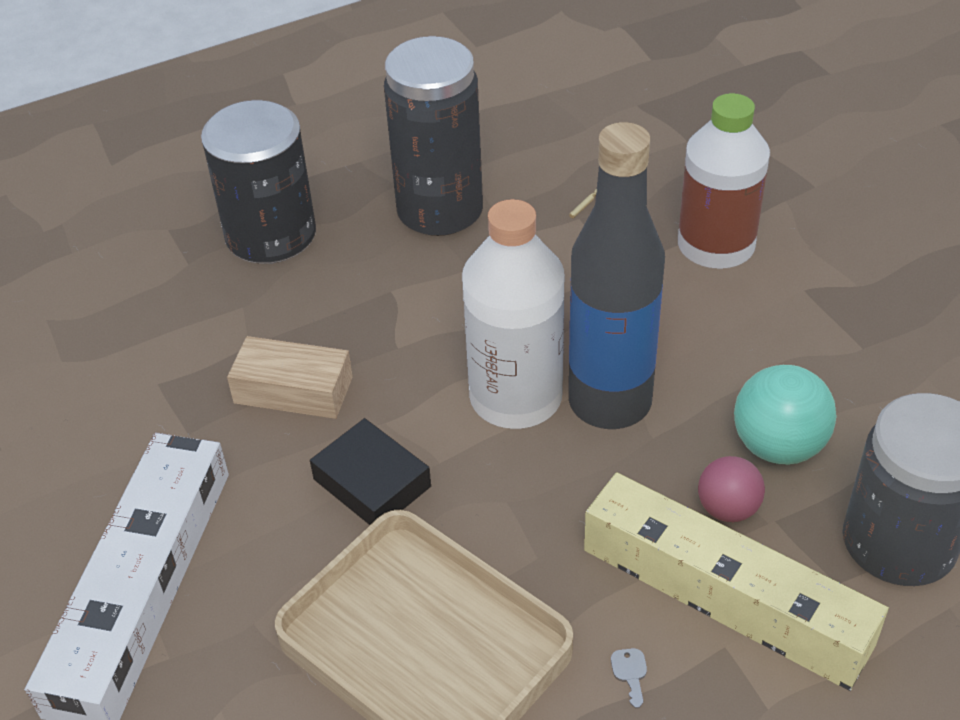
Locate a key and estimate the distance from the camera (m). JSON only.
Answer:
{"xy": [630, 672], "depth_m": 0.807}

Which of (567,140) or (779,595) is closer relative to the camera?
(779,595)

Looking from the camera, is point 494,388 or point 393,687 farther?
point 494,388

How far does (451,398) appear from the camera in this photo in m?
0.97

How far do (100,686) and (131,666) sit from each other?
3.2 centimetres

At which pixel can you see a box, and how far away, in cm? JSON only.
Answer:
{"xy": [735, 580], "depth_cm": 80.1}

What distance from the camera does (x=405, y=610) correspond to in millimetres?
842

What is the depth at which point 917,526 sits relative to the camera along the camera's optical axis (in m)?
0.80

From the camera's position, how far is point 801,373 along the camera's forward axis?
88.4cm

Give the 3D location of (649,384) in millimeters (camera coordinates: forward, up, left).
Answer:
(927, -17, -117)

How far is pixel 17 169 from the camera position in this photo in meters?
1.17

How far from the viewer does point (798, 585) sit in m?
0.80

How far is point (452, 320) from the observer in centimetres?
102.0

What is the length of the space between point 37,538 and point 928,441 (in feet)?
1.87

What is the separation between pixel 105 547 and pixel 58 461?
122 mm

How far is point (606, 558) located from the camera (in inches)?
33.92

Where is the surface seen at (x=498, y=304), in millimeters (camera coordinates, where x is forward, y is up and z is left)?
(860, 36, -12)

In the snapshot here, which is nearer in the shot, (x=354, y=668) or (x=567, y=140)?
(x=354, y=668)

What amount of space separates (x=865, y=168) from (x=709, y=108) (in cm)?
14.9
